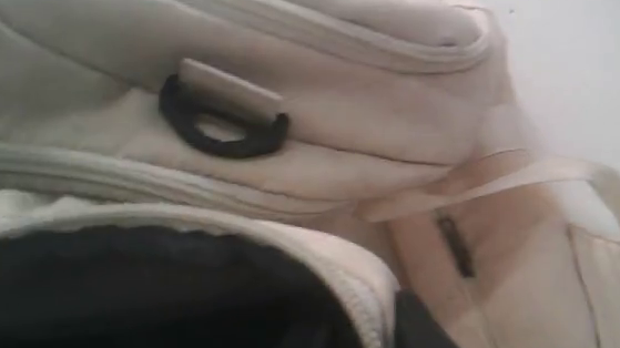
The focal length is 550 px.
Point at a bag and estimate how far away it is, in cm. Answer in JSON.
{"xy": [296, 135], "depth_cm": 23.0}
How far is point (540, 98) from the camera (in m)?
0.409
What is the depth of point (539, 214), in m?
0.326
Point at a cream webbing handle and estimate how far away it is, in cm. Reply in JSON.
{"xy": [605, 180], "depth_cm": 32.8}
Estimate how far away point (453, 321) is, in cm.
30.5
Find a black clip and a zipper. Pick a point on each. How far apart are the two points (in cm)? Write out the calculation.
Black clip: at (181, 109), depth ≈ 20.8 cm
Zipper: at (237, 3), depth ≈ 20.6 cm
Offset across the image ≈ 4.5 cm
Depth offset = 20.8 - 20.6 = 0.2 cm
Straight-line distance = √(offset across the image² + depth offset²) = √(4.5² + 0.2²) = 4.5 cm
